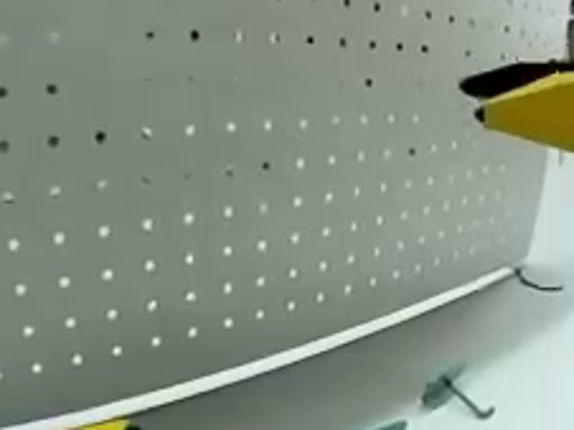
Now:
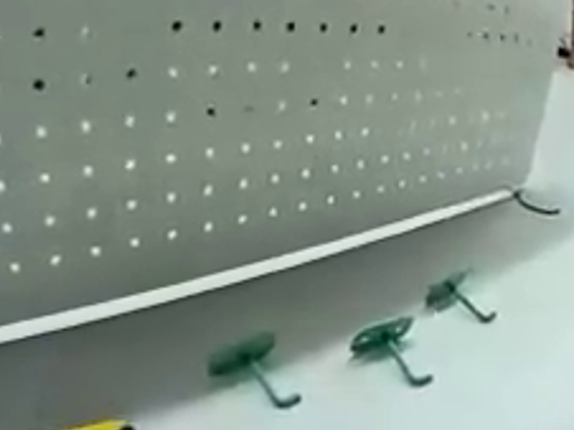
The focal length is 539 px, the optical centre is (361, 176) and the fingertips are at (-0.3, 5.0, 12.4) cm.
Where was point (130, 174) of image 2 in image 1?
[112, 282]
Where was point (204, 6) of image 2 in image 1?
[183, 106]
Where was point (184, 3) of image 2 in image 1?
[162, 106]
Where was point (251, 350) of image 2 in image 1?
out of view
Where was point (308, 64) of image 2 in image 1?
[292, 160]
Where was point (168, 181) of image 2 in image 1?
[153, 288]
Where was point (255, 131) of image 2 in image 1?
[241, 231]
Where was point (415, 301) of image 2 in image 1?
[410, 400]
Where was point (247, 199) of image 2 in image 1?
[233, 303]
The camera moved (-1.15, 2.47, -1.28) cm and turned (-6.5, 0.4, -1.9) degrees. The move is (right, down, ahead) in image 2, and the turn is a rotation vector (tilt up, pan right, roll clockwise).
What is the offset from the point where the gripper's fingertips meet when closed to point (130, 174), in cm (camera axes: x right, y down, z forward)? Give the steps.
Match in image 1: (112, 282)
Lens distortion: too large to triangulate
Estimated depth ≈ 29.1 cm
Right of the camera ≈ -13.3 cm
Down from the camera ≈ -0.1 cm
Offset = (right, down, depth) - fingertips = (-13.3, -0.1, 29.1) - (-0.3, 5.0, 12.4) = (-13.0, -5.1, 16.7) cm
Would the fingertips close on that exact spot? no
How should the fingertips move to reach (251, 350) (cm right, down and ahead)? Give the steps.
Match in image 1: out of view, so can't triangulate
Estimated depth ≈ 29.5 cm
Right of the camera ≈ -6.4 cm
Down from the camera ≈ 10.0 cm
Offset = (right, down, depth) - fingertips = (-6.4, 10.0, 29.5) - (-0.3, 5.0, 12.4) = (-6.1, 5.0, 17.1) cm
Would the fingertips close on that exact spot? no
